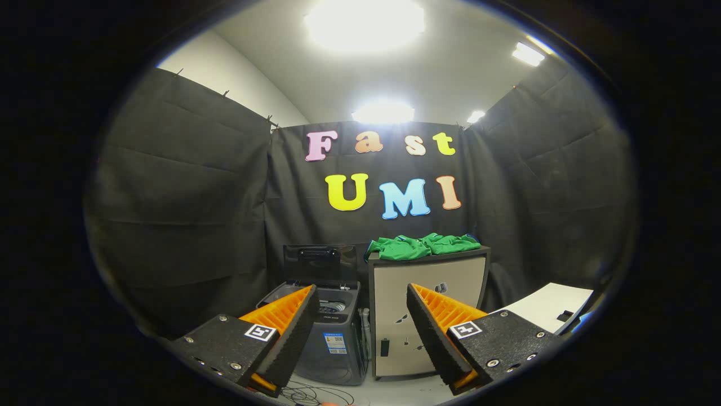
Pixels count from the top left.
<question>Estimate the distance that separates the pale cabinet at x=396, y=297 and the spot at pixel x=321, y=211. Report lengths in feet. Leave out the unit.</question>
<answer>3.1</answer>
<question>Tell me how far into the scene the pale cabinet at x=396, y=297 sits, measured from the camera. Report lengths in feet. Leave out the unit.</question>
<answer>1.7</answer>
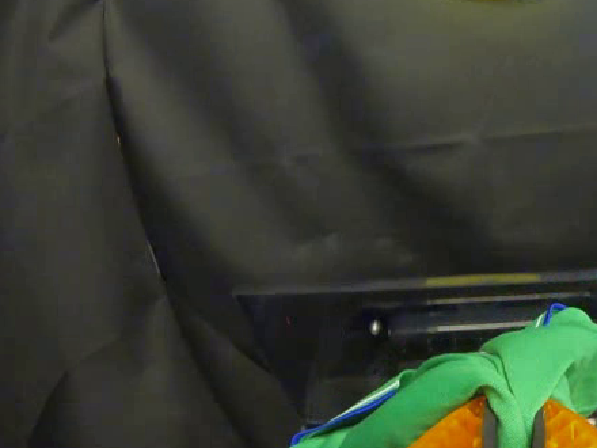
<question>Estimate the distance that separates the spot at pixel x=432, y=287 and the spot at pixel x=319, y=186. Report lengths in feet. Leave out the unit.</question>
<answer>1.5</answer>
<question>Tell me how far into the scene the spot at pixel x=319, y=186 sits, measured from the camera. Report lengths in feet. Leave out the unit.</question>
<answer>2.4</answer>
